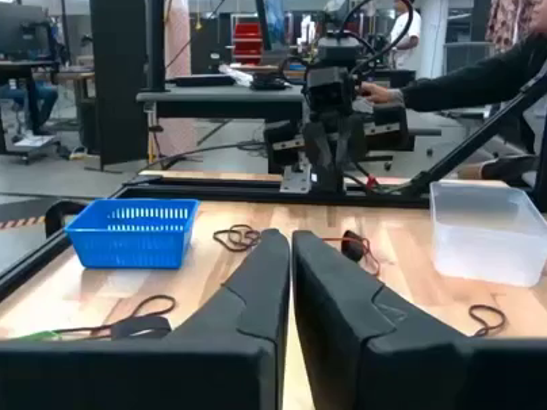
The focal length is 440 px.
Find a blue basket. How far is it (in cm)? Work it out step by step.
Location: (130, 233)
Edge pixels: (67, 234), (190, 234)
Size in the image = 190 - 67 = 123 px
Physical size ≈ 14.8 cm
Distance from the camera = focal length × physical size / size in the image = 440 × 14.8 / 123 = 52.9 cm
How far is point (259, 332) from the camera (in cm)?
6.0
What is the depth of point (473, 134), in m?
0.708
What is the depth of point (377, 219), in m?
0.695
